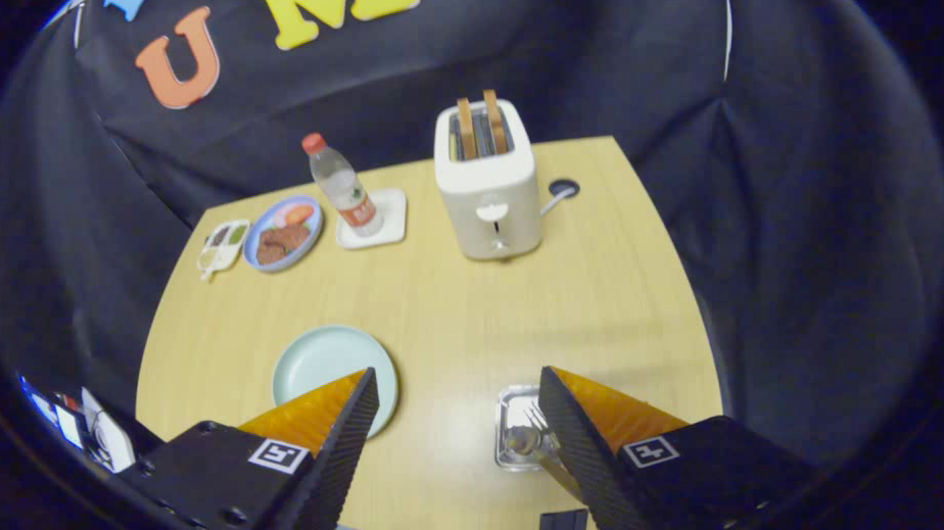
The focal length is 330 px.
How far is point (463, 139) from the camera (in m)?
0.405
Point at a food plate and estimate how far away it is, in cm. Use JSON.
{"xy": [284, 234], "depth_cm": 61.0}
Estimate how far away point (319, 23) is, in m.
0.526
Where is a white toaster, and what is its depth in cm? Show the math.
Position in the image: (489, 192)
Edge pixels: (441, 194), (536, 162)
Apparent size = √((536 − 441)² + (194 − 162)²) = 100 px
True size ≈ 12.1 cm
Depth = focal length × true size ÷ apparent size = 330 × 12.1 ÷ 100 = 39.9 cm
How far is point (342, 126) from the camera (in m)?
0.745
